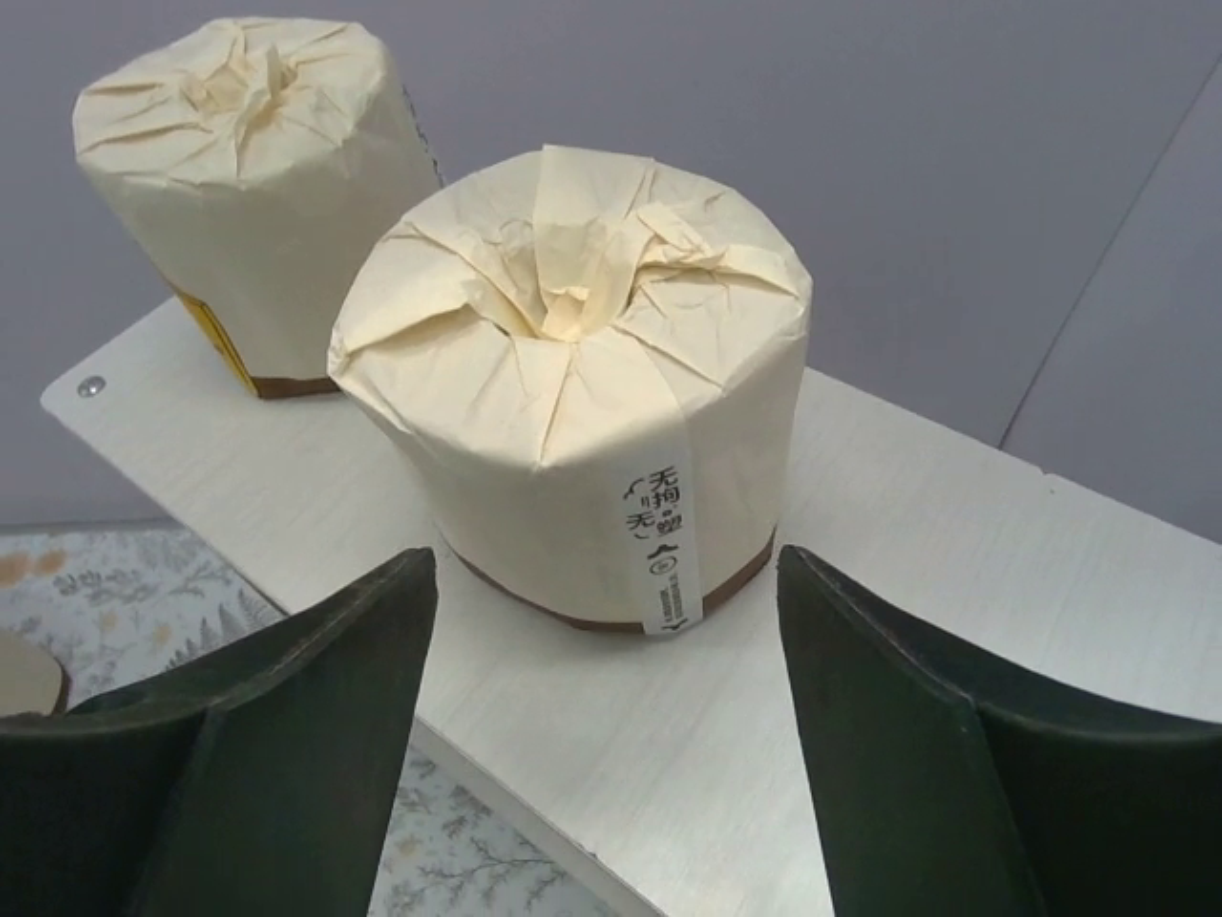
The breadth of the labelled cream roll seen at (x=569, y=333) is about 118 millimetres.
